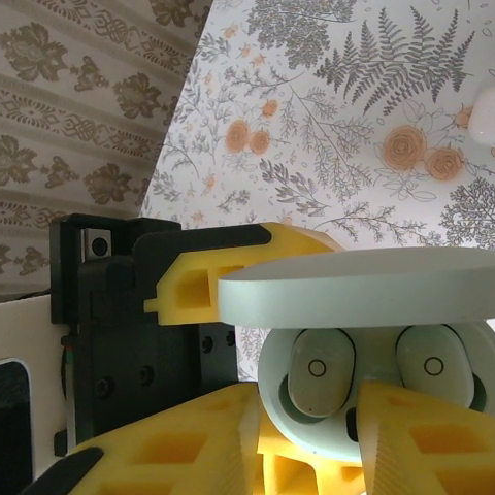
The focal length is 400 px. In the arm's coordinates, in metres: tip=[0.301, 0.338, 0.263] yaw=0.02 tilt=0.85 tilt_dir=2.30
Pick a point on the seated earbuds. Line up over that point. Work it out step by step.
Seated earbuds: pixel (320, 369)
Spot straight below the gripper: (308, 400)
Offset right in the image ~ 0.004 m
Offset up in the image ~ 0.007 m
Image right, in the arm's axes = (cos(yaw), sin(yaw)) = (cos(0.02), sin(0.02)) = (1.000, 0.020)
Image up, in the arm's axes = (-sin(yaw), cos(yaw)) = (-0.020, 1.000)
Move = offset right * image right + offset up * image up = 0.004 * (1.000, 0.020) + 0.007 * (-0.020, 1.000) = (0.004, 0.007) m
New position = tip + move = (0.301, 0.338) + (0.004, 0.007) = (0.305, 0.345) m
Distance to move = sqrt(0.004**2 + 0.007**2) = 0.008 m
Lined up to begin with (within 0.02 m)? 0.008 < 0.02, so yes
